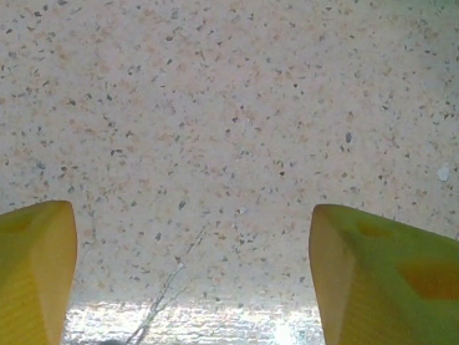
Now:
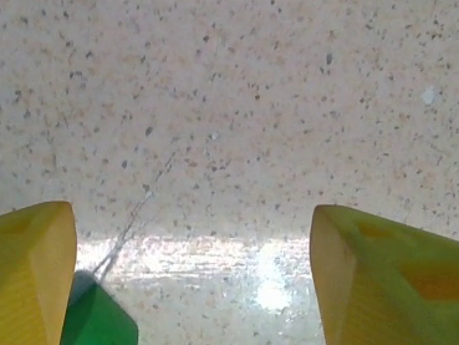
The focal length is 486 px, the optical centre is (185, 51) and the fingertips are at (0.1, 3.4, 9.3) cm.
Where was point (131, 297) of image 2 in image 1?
out of view
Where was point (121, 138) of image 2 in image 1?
[155, 212]
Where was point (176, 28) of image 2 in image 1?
[207, 109]
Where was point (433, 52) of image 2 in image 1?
[446, 131]
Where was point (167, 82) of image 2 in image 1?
[199, 160]
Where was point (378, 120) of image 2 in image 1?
[397, 195]
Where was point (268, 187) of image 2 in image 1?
[292, 260]
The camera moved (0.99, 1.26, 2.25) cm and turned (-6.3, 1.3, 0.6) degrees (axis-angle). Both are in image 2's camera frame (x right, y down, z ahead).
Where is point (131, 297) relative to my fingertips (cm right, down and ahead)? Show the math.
Match in image 1: out of view, so can't triangulate
Depth ≈ 22.9 cm
Right of the camera = (x - centre x) × depth / focal length = (131 - 185) × 22.9 / 486 = -2.5 cm
Down from the camera = (y - centre y) × depth / focal length = (297 - 51) × 22.9 / 486 = 11.6 cm
From the fingertips = (right, down, depth) - fingertips = (-2.5, 11.6, 22.9) - (0.1, 3.4, 9.3) = (-2.6, 8.2, 13.6) cm
Between the fingers? no
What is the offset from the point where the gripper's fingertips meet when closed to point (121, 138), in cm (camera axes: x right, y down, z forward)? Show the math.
Match in image 1: (155, 212)
Lens distortion: small
Corrected for the turn = (155, 212) rotated by (6.3, -1.3, -0.6) degrees = (146, 155)
Parallax in x = 146 - 121 = 25 px
Pixels from centre = 146 - 185 = -39 px
Depth = (focal length × move right - pixels from centre × move ahead) / parallax = (486 × 0.99 - (-39) × 2.25) / 25 = (481.14 - (-87.75)) / 25 = 568.89 / 25 = 22.8 cm
Right of the camera = (x - centre x) × depth / focal length = (121 - 185) × 22.8 / 486 = -3.0 cm
Down from the camera = (y - centre y) × depth / focal length = (138 - 51) × 22.8 / 486 = 4.1 cm
From the fingertips = (right, down, depth) - fingertips = (-3.0, 4.1, 22.8) - (0.1, 3.4, 9.3) = (-3.1, 0.7, 13.5) cm
Between the fingers? no
